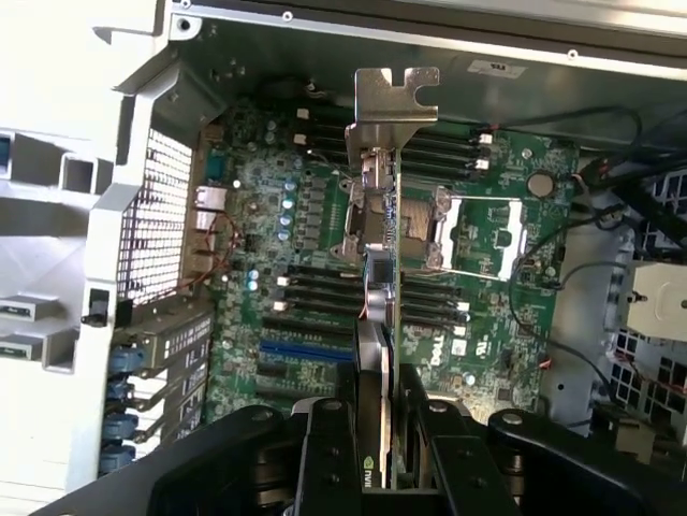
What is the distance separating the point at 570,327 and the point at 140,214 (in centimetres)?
35.1

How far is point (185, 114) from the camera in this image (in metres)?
0.267

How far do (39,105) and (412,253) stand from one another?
0.361 meters

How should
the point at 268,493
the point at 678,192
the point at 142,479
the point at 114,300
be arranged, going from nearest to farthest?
the point at 142,479 < the point at 268,493 < the point at 114,300 < the point at 678,192

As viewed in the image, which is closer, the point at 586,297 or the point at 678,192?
the point at 678,192

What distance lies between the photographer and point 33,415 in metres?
0.385

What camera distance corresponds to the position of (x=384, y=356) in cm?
14.0

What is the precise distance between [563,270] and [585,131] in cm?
11.5

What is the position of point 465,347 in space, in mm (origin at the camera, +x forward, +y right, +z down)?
(358, 104, 72)

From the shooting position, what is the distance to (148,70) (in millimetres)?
212

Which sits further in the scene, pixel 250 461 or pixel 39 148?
pixel 39 148

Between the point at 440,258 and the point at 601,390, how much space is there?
187mm

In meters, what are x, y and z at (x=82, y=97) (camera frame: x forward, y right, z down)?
(0.377, -0.235, -0.149)

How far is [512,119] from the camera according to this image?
32.1 cm

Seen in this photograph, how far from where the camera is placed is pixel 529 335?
35.6 centimetres

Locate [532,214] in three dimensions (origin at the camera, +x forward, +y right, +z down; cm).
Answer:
(35.0, 15.8, -4.0)

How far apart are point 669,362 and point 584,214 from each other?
0.127 metres

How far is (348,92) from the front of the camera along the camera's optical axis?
0.327 metres

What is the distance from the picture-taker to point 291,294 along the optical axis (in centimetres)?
35.1

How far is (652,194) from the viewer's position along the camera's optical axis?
339 mm

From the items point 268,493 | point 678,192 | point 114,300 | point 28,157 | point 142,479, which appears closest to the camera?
point 142,479

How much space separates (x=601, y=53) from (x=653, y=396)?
0.252 metres

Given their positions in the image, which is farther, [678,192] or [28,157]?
[28,157]
